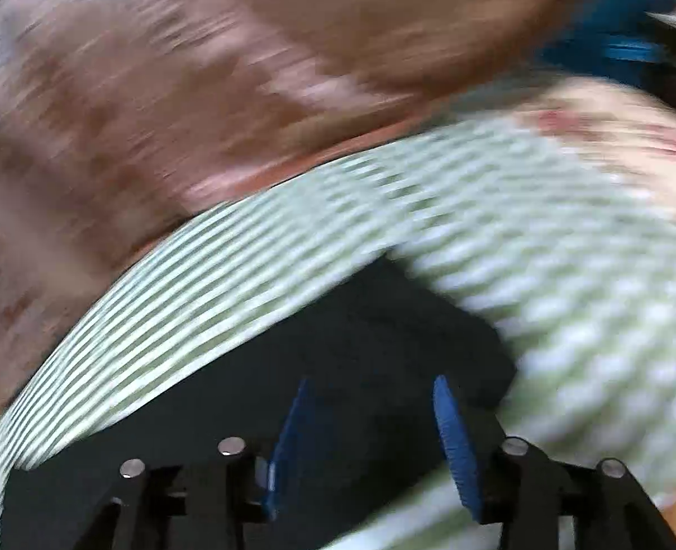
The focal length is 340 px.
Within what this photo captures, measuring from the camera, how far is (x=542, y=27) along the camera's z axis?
26.6 centimetres

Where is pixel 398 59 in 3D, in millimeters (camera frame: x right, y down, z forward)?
(62, -248, 331)

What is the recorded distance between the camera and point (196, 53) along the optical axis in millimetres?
295

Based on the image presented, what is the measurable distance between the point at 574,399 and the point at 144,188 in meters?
0.560

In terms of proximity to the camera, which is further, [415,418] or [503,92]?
[503,92]

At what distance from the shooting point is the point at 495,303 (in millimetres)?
215

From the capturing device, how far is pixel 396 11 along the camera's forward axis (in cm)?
26.3

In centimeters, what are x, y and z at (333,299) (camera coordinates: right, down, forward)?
(-0.3, 2.0, 27.7)

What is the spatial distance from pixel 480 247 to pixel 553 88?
0.292 metres

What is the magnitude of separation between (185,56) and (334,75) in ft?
0.581

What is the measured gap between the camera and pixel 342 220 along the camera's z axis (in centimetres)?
34.5

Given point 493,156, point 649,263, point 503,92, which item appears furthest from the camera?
point 503,92

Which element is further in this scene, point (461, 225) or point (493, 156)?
point (493, 156)

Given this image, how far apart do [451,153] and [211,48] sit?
0.949 feet

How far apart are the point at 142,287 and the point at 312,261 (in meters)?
0.290

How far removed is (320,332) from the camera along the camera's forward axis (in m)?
0.259

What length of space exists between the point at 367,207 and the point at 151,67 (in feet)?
1.012

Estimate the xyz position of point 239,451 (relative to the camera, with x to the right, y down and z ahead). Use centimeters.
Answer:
(-2.6, 4.4, 7.6)

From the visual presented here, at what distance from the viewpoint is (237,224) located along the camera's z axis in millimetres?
437

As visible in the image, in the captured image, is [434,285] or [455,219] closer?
[434,285]

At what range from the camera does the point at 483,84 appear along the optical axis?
0.395m

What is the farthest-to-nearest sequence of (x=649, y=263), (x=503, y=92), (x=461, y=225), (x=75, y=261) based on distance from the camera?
1. (x=75, y=261)
2. (x=503, y=92)
3. (x=461, y=225)
4. (x=649, y=263)

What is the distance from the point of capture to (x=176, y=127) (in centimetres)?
39.0
